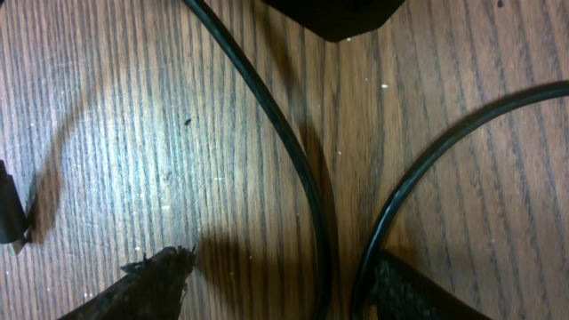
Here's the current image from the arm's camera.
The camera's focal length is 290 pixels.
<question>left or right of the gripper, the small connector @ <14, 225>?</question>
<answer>left</answer>
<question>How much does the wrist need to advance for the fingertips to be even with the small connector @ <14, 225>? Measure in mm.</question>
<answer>16 mm</answer>
